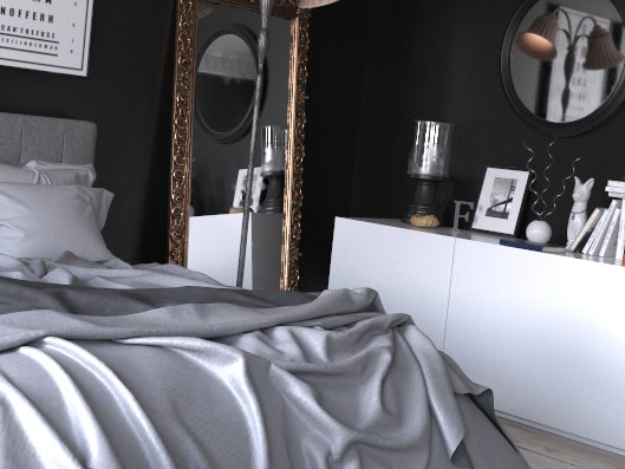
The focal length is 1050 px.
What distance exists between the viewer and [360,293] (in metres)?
3.99

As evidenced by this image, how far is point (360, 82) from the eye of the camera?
6.98 metres

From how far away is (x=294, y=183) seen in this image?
6507 millimetres

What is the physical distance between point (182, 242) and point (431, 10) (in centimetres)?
217

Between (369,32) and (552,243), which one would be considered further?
(369,32)

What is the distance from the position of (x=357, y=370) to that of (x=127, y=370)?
31.0 inches

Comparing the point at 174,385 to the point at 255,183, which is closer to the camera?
the point at 174,385

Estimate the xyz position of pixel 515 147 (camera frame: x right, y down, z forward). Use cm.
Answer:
(119, -51, 608)

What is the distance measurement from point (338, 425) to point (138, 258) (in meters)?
3.08

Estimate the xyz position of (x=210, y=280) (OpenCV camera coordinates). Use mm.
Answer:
(-416, 188, 4316)

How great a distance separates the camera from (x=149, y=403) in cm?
283

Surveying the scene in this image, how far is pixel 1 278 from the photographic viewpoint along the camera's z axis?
10.5ft

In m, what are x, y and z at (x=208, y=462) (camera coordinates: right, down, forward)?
(-0.28, 0.61, 2.82)

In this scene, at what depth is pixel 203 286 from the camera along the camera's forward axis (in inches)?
160

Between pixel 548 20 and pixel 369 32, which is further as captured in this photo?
pixel 369 32

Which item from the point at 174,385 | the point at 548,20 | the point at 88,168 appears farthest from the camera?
the point at 548,20

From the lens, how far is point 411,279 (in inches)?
228

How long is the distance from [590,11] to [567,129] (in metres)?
0.66

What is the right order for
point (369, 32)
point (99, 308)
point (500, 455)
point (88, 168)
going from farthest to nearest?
point (369, 32) → point (88, 168) → point (500, 455) → point (99, 308)

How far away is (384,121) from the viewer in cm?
685

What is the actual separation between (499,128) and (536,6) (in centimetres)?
74

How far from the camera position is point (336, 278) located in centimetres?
622

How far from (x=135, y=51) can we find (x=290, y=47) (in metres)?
1.09
